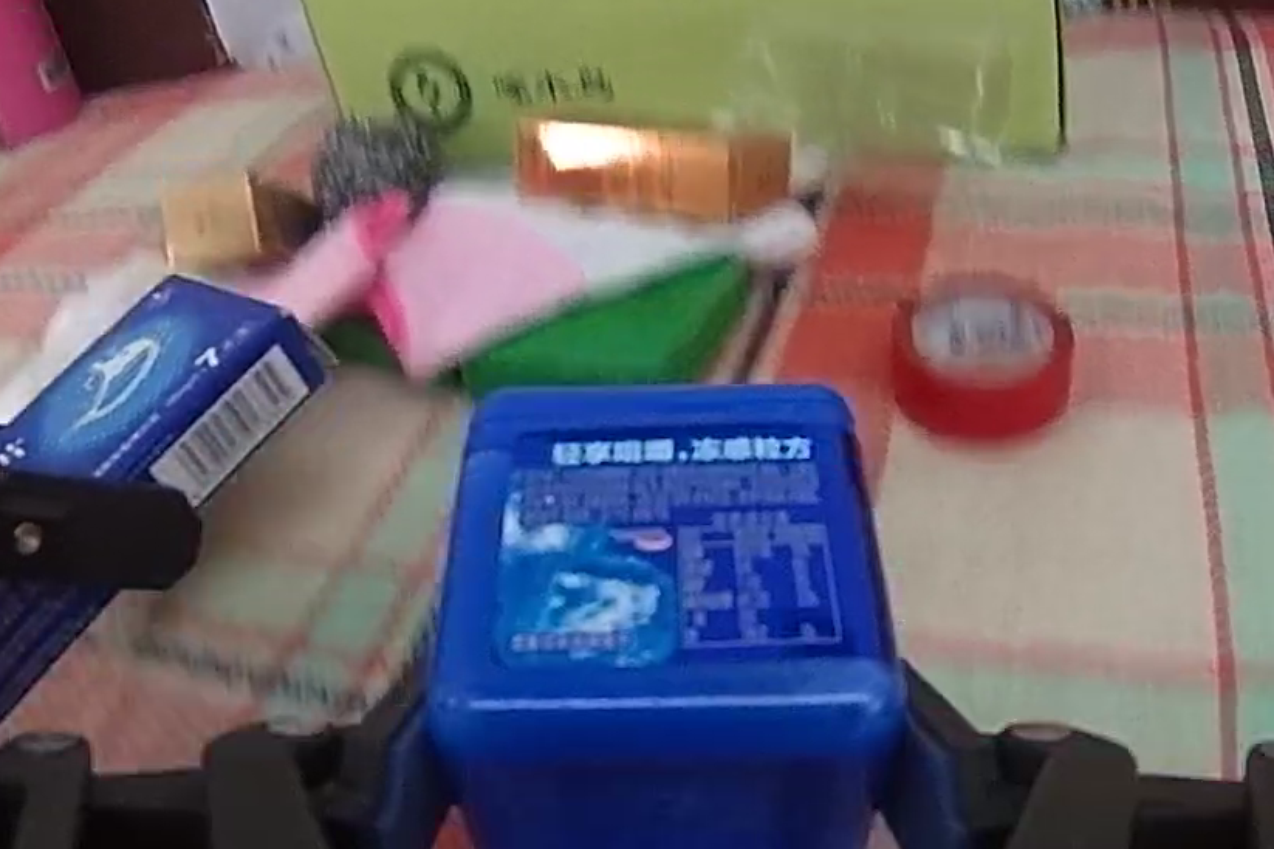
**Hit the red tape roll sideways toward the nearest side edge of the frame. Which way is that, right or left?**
right

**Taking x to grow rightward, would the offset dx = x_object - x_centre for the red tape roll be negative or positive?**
positive

